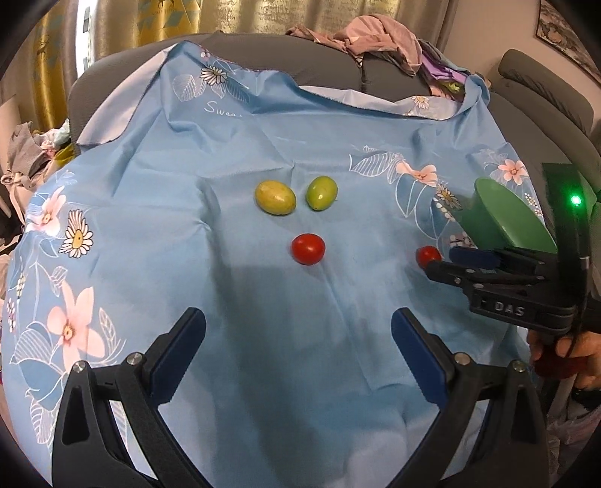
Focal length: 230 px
So if the red tomato located at (x=307, y=248) were to go to where the blue flowered cloth located at (x=299, y=388) is, what's that move in the camera's left/right, up/down and forward/back? I need it in cm. 0.7 to the left, 9.9 down, 5.9 back
Does the red tomato located at (x=307, y=248) measure wider than 1 centimeter? Yes.
